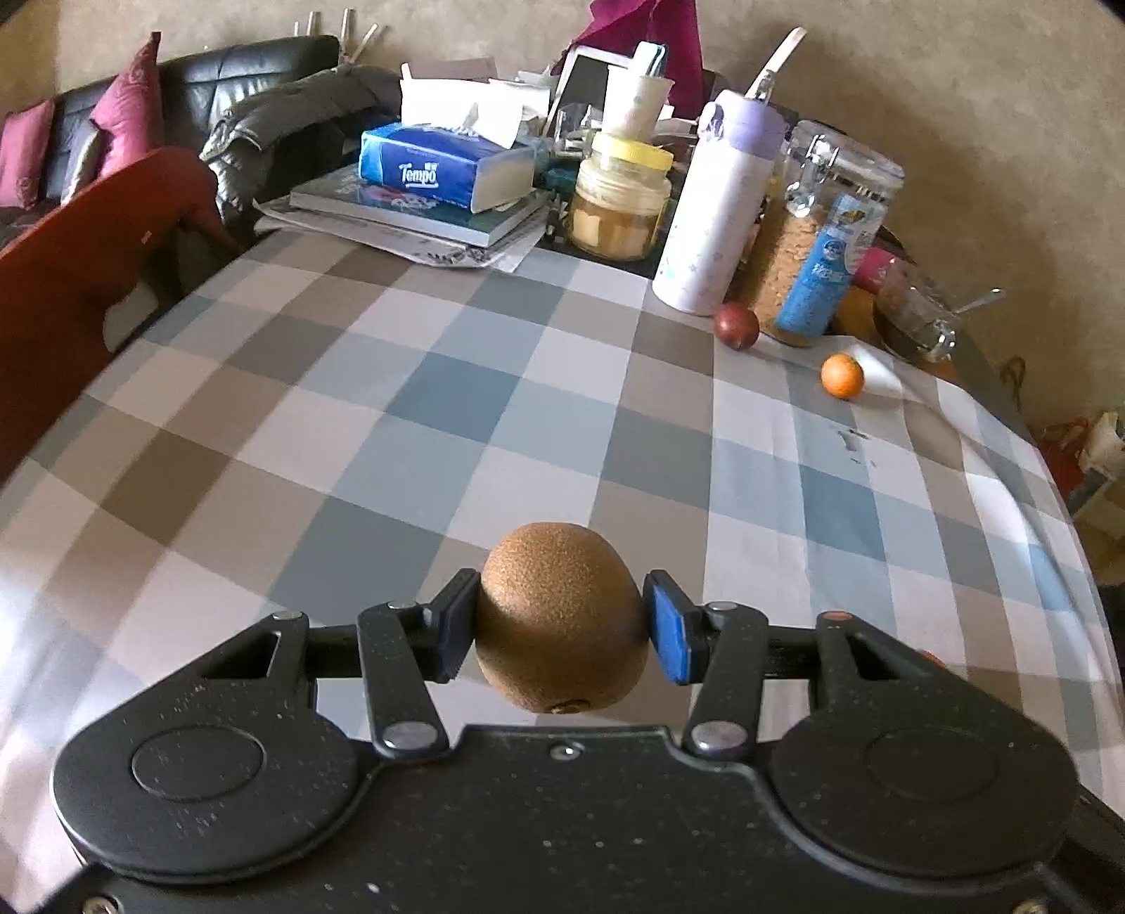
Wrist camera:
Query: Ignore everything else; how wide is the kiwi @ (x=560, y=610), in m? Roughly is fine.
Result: 0.04 m
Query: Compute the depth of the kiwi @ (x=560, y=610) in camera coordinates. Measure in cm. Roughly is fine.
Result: 12 cm
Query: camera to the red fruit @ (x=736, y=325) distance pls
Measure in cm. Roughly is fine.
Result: 38 cm
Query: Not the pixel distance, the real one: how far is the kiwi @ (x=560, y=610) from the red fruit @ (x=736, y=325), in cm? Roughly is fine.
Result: 32 cm
